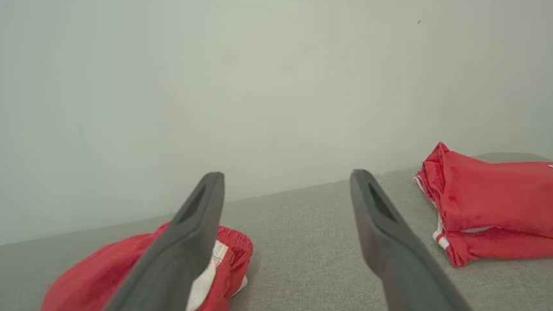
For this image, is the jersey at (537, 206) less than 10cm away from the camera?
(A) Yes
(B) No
B
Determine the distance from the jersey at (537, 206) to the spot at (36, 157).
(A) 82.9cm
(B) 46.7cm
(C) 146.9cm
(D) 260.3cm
A
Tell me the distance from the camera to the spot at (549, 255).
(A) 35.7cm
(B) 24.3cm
B
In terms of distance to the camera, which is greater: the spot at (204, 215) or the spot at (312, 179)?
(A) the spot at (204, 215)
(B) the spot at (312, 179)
B
